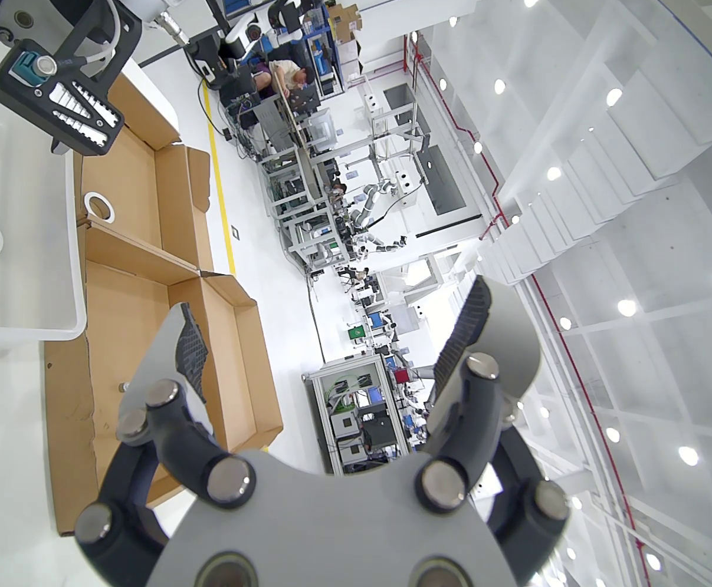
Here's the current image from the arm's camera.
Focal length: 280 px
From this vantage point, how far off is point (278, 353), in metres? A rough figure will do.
Around 2.63 m
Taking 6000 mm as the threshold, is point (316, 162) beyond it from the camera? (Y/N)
N
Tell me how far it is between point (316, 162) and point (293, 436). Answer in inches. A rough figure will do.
Around 138 in
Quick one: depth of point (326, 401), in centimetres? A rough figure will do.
Around 300 cm
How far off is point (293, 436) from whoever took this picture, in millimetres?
Around 2421 mm
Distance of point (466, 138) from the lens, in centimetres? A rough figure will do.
Around 570 cm
